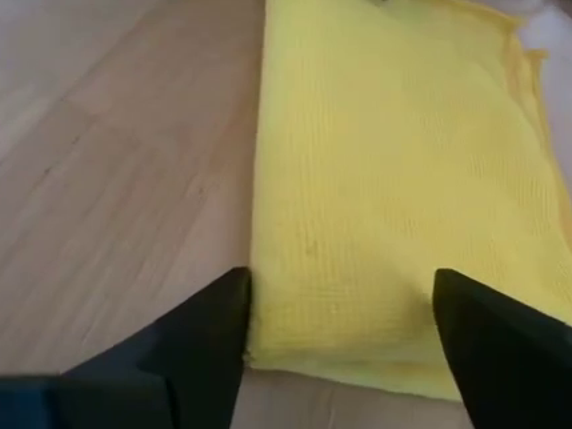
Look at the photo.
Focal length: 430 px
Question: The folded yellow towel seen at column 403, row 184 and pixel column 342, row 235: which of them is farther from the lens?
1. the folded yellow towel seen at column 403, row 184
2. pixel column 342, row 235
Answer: 1. the folded yellow towel seen at column 403, row 184

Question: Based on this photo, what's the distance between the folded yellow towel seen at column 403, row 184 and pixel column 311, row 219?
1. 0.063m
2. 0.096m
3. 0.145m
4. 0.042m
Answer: 4. 0.042m

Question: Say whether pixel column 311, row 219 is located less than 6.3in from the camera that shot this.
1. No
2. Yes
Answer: 2. Yes

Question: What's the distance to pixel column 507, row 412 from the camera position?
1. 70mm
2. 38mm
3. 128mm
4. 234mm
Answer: 1. 70mm

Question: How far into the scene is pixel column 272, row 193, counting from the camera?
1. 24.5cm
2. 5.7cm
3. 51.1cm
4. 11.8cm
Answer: 4. 11.8cm

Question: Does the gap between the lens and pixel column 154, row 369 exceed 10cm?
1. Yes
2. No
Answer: 2. No

